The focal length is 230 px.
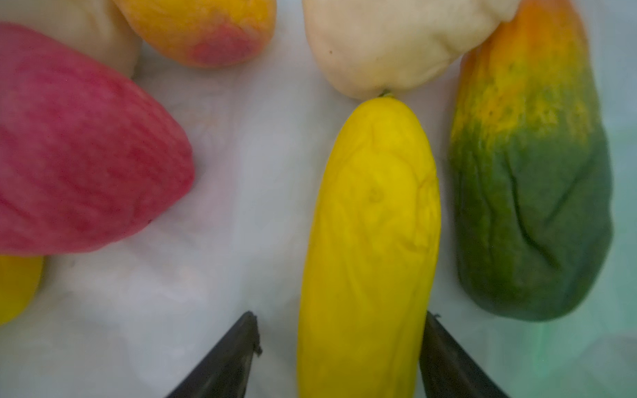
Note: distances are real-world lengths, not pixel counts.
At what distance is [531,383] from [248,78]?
19.7cm

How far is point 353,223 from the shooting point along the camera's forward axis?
2.65 inches

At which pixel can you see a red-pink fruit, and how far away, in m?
(75, 151), 0.071 m

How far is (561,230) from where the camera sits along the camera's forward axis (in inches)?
2.76

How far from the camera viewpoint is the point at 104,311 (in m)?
0.115

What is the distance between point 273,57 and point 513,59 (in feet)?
0.379

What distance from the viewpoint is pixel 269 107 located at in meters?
0.128

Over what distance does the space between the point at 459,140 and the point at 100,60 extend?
154 millimetres

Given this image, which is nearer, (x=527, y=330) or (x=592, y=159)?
(x=592, y=159)

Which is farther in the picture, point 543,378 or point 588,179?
point 543,378

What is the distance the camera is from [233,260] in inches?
4.56

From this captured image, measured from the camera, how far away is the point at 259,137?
0.126m

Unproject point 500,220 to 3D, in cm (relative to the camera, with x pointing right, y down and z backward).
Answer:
(6.5, 0.7, -7.8)

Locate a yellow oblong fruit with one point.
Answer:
(373, 223)

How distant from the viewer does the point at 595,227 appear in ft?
0.229

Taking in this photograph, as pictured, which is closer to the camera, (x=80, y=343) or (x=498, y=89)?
(x=498, y=89)

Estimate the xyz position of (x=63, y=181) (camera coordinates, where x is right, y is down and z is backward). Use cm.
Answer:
(-7.1, -0.5, -7.1)

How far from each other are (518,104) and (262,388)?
0.482 feet

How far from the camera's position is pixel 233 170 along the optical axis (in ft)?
0.405
